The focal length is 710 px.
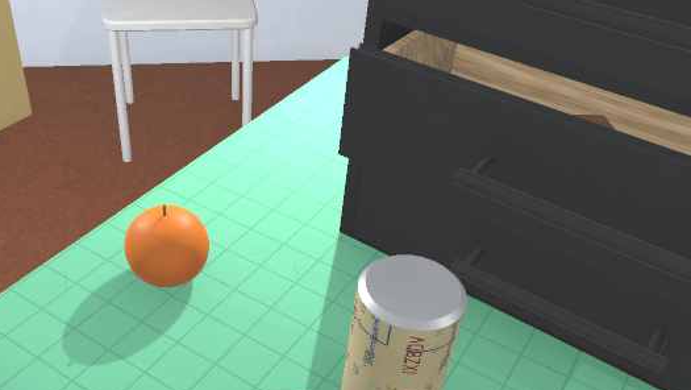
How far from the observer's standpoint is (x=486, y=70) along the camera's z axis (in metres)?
0.637

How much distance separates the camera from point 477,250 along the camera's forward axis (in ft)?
1.846

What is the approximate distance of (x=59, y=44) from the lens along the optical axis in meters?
2.626

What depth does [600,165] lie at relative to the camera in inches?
17.30

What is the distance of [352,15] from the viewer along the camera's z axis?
2828mm

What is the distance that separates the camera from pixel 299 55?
9.444 ft

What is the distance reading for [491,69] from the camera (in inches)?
24.95

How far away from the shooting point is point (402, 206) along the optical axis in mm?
593

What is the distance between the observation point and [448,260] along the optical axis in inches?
23.27
